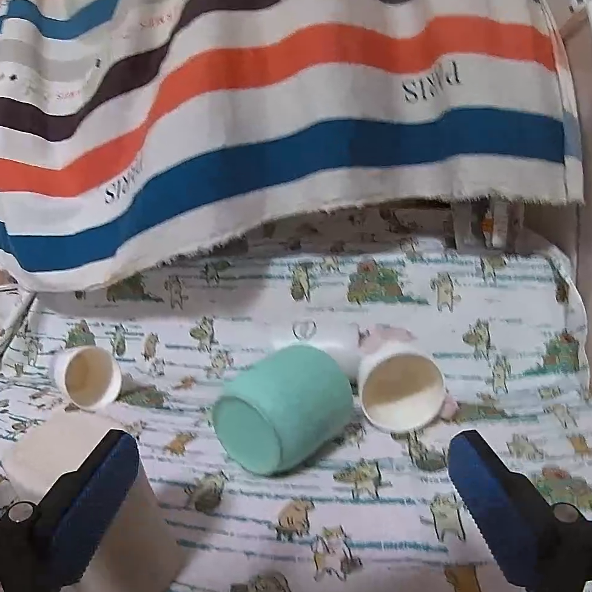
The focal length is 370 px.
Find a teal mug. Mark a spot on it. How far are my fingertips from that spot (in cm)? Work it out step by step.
Where the fingertips would meet: at (297, 427), depth ≈ 12.9 cm
Teal mug: at (275, 414), depth ≈ 25.2 cm
Ahead = object depth - fingertip depth = 25.2 - 12.9 = 12.3 cm
Right of the fingertips ≈ -1.4 cm
Down from the fingertips ≈ 2.5 cm
Distance = sqrt(ahead^2 + right^2 + down^2) = sqrt(12.3^2 + (-1.4)^2 + 2.5^2) = 12.6 cm
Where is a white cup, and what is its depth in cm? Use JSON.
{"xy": [87, 373], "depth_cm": 41.0}
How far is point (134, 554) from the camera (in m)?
0.155
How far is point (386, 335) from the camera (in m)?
0.368
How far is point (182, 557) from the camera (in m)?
0.200
